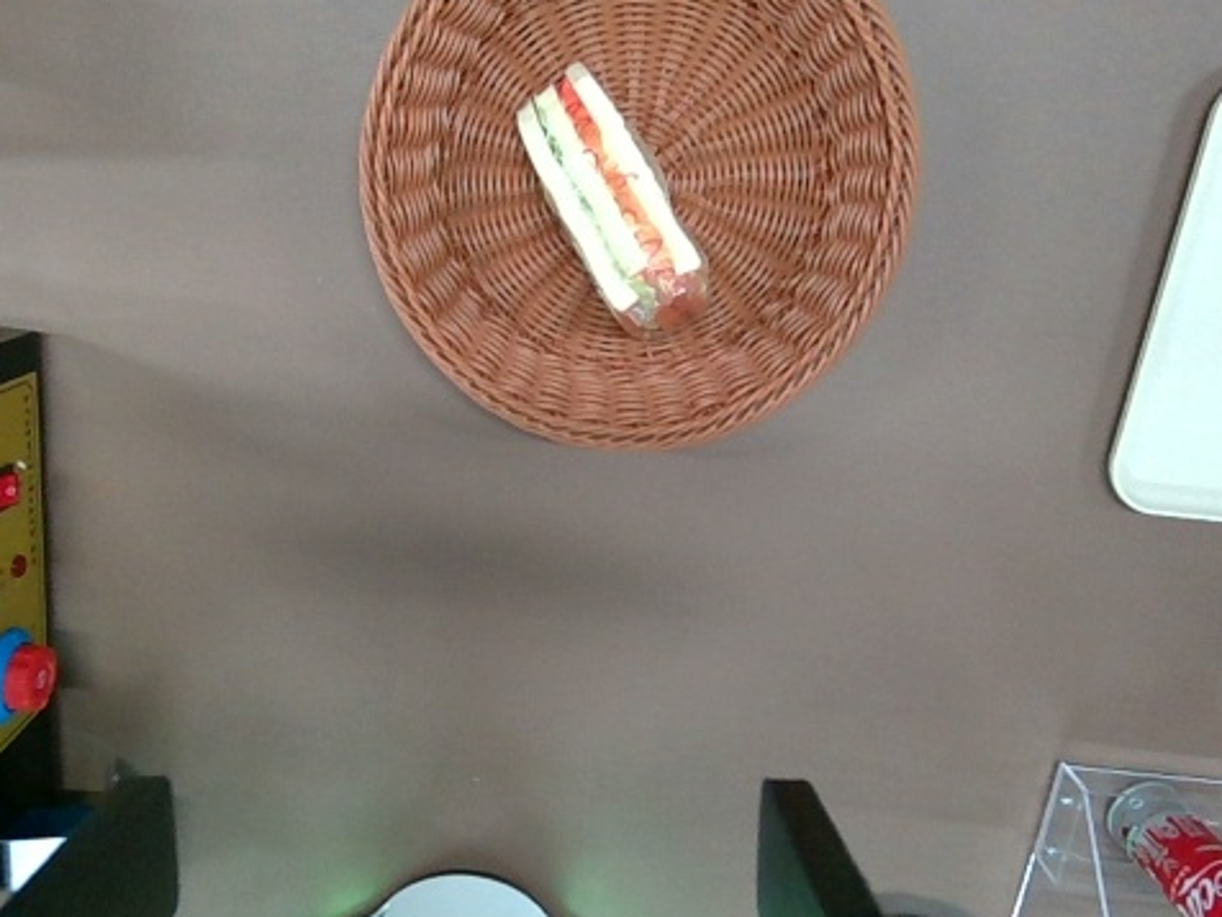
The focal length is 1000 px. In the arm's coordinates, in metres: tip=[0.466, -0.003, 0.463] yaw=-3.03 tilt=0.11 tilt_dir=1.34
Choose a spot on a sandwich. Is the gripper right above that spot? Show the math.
Sandwich: at (612, 196)
Where the gripper would land: (551, 362)
Offset right in the picture ≈ 0.033 m
Offset up in the picture ≈ 0.095 m
Picture right, in the arm's axes = (cos(yaw), sin(yaw)) = (cos(-3.03), sin(-3.03)) = (-0.994, -0.111)
Picture up, in the arm's axes = (-sin(yaw), cos(yaw)) = (0.111, -0.994)
Move = offset right × picture right + offset up × picture up = 0.033 × (-0.994, -0.111) + 0.095 × (0.111, -0.994) = (-0.022, -0.098) m
Target = tip + move = (0.466, -0.003) + (-0.022, -0.098) = (0.444, -0.101) m
Length of the move = √((-0.022)² + (-0.098)²) = 0.100 m
Lined up (within 0.02 m)? 0.100 ≥ 0.02, so no
